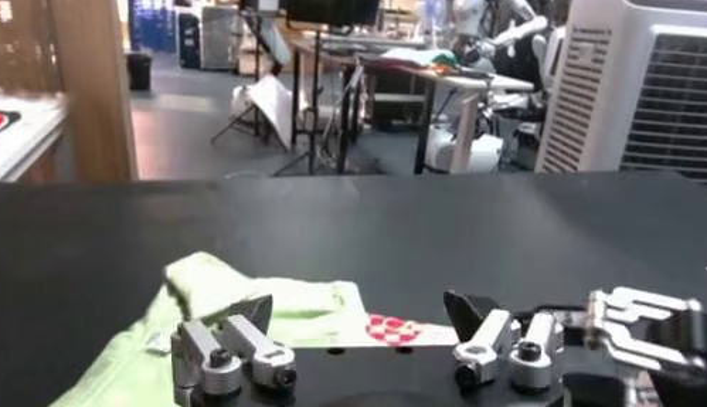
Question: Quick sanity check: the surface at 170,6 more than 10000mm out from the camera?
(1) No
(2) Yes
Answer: (1) No

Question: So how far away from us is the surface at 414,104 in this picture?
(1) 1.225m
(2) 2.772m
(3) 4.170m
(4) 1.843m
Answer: (3) 4.170m

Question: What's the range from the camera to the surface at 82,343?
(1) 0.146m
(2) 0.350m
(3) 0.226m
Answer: (2) 0.350m

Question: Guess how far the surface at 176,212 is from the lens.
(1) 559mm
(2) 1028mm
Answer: (1) 559mm

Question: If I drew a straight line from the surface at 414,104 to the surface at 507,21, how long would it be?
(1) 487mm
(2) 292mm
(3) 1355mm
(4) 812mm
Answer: (3) 1355mm

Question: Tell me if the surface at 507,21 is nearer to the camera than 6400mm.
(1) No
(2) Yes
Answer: (2) Yes

